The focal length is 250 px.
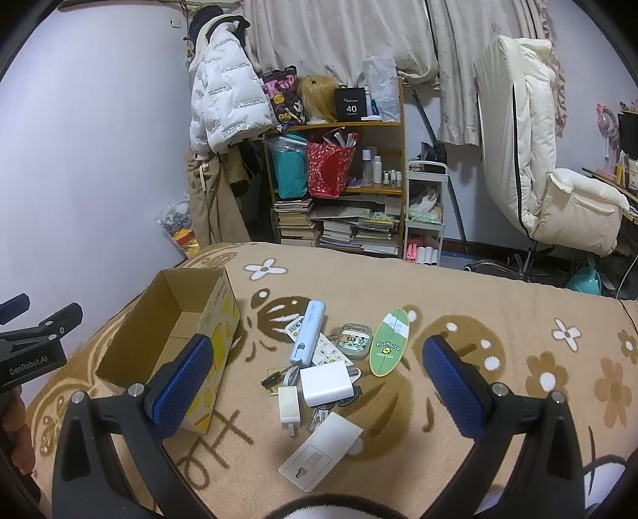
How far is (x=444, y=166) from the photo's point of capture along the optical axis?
0.901 meters

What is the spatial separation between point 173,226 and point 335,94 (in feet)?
3.562

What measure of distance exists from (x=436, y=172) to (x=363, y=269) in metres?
0.697

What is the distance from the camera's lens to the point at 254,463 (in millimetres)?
224

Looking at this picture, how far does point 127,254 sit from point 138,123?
747mm

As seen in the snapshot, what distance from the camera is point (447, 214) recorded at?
4.213 ft

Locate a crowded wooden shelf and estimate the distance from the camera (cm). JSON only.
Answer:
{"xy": [375, 189], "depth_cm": 111.8}

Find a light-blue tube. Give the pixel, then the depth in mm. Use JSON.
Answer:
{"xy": [307, 337], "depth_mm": 352}

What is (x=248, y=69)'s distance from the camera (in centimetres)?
77.5

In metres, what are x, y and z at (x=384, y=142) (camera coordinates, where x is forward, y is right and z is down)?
(1.163, 0.355, -0.657)

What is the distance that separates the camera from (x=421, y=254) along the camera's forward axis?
119.9cm

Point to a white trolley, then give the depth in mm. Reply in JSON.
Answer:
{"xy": [424, 215], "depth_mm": 1061}

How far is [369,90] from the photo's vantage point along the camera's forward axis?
905 millimetres

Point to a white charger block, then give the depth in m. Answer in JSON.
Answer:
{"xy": [325, 383], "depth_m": 0.288}

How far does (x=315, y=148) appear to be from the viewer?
100.4cm

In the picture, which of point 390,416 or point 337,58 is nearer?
point 390,416

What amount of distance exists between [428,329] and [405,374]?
0.329ft

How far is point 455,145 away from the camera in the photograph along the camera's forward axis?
3.488 ft

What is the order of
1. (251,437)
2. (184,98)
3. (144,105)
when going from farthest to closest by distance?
(184,98)
(144,105)
(251,437)

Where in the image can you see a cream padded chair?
(534, 159)

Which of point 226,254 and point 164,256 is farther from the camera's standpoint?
point 164,256

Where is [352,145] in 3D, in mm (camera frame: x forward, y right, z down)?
(982, 152, -528)

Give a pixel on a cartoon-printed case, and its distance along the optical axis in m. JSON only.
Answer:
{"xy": [353, 339], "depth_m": 0.366}
